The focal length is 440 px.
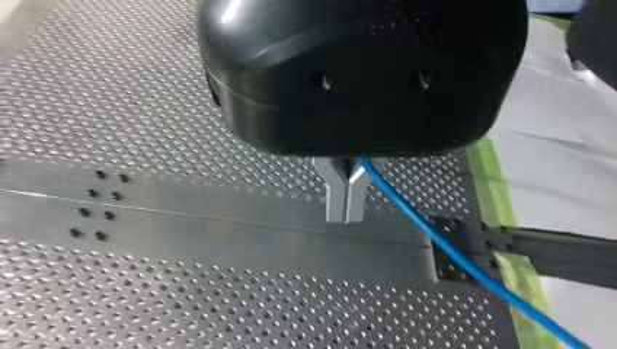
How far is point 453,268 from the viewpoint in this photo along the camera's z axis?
0.575 m

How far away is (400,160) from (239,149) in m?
0.249

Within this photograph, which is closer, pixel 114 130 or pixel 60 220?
pixel 60 220

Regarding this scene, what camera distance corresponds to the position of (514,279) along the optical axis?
1.915 ft

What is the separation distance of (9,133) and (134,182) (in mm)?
191

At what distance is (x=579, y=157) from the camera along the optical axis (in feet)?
2.515

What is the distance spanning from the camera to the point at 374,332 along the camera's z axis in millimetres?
511

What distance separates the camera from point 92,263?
508mm

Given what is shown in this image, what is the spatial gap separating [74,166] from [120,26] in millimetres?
325

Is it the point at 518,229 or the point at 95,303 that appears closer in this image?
the point at 95,303

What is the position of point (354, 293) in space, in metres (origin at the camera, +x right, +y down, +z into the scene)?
(0.050, 0.128, 0.538)

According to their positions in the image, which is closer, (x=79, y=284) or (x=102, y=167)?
(x=79, y=284)

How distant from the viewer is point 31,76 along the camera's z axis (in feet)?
2.219

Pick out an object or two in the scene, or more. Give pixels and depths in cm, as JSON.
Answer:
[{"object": "green tape", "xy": [502, 218], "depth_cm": 64.8}]

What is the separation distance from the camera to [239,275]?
527 millimetres

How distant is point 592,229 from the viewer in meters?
0.665

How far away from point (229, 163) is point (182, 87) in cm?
17.5

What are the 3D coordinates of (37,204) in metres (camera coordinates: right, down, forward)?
(-0.339, 0.020, 0.544)
